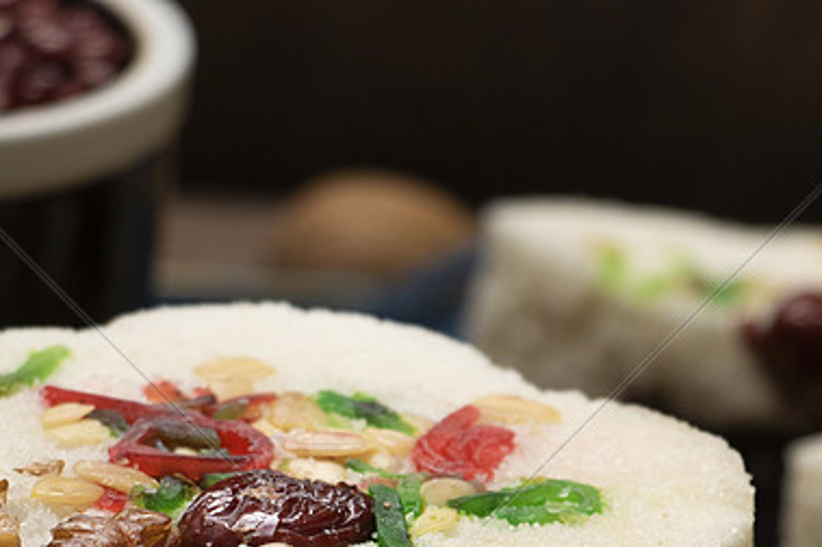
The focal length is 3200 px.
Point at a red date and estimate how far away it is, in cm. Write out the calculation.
Pixel: (276, 517)
Endpoints: (181, 519), (374, 513)
Apparent size = √((374 − 181)² + (519 − 513)²) = 193 px
Real size ≈ 2.5 cm
Distance from the camera = focal length × real size ÷ apparent size = 3200 × 2.5 ÷ 193 = 41.5 cm
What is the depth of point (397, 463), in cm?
44.8
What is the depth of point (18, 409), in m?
0.46
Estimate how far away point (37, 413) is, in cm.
45.6
